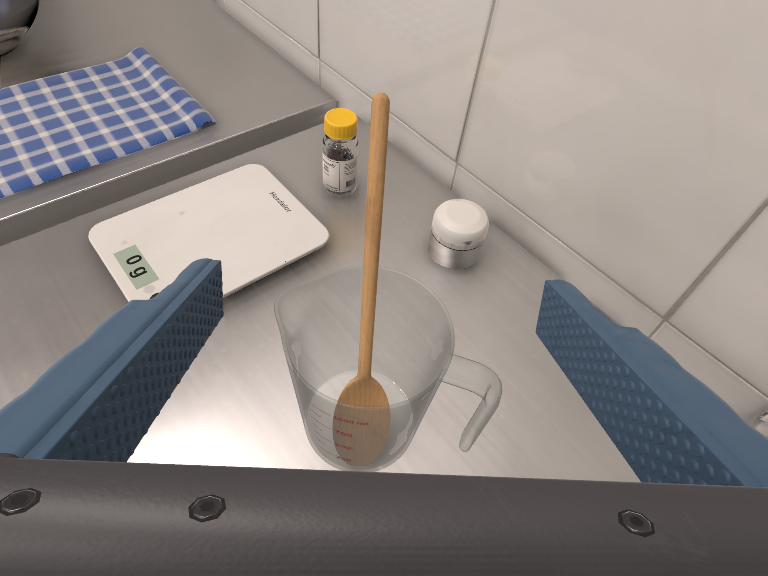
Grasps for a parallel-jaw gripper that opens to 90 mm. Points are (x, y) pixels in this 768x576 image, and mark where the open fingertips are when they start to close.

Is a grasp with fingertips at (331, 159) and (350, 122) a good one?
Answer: Yes

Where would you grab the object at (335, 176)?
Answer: [[314, 139], [367, 142]]

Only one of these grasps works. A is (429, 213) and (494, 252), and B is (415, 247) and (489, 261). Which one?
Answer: A

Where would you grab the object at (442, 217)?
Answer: [[422, 225], [493, 243]]

